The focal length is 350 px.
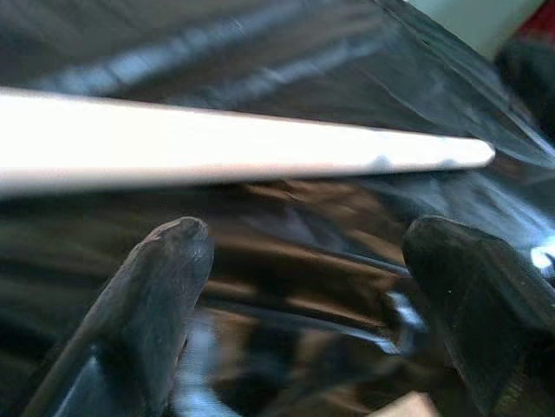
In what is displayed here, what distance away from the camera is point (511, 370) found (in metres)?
0.062

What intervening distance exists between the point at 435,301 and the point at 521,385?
0.092 ft

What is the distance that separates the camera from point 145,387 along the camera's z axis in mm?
64

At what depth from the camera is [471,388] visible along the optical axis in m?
0.073

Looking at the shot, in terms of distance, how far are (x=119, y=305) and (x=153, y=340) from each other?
0.011 m

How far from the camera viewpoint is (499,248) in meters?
0.072

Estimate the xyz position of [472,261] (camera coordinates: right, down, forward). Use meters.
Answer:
(0.039, 0.011, 0.073)

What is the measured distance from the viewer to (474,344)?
0.070 meters

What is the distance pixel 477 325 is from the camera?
0.228 ft

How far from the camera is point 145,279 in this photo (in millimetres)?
65

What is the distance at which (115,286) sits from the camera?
0.064 m

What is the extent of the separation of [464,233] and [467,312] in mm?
18

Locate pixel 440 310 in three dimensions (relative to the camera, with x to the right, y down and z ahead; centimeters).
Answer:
(3.8, 2.5, 8.5)

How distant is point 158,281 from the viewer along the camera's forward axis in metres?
0.068

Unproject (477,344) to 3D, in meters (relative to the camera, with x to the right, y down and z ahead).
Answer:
(0.039, 0.027, 0.069)

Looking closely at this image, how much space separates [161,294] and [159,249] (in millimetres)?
10

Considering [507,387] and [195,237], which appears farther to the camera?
[195,237]

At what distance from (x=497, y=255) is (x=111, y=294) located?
2.94 inches

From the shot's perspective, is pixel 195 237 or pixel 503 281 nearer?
pixel 503 281
